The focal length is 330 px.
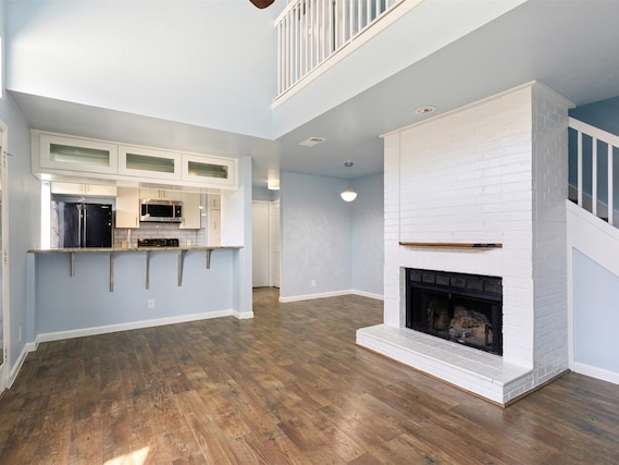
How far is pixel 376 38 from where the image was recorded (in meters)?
2.60

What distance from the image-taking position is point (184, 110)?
3.45 m

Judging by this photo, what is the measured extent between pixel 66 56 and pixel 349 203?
202 inches

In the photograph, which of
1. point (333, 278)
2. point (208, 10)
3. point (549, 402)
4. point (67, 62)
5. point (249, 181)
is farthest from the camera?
point (333, 278)

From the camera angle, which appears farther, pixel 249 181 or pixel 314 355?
pixel 249 181

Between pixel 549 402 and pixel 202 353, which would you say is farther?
pixel 202 353

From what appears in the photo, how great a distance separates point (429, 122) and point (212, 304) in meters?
3.88

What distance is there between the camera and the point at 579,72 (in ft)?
8.16

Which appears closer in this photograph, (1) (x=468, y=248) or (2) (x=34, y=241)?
(1) (x=468, y=248)

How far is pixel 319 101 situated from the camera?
3.27 meters

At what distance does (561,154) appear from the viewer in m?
3.00

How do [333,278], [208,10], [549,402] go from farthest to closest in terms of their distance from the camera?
1. [333,278]
2. [208,10]
3. [549,402]

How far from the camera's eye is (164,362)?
3.20 metres

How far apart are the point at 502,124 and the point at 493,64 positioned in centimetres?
68

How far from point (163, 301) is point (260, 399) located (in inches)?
108

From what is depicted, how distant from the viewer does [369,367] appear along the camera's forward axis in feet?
10.0

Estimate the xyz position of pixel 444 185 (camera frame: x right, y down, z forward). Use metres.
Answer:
(1.35, -0.47, 3.32)

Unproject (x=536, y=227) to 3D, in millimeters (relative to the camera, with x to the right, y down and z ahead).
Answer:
(1848, -44, 2711)

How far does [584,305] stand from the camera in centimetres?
291

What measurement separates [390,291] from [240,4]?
370cm

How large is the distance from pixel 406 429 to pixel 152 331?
3.40 metres

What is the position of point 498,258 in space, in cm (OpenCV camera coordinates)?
(164, 23, 289)

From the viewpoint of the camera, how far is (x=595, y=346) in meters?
2.85
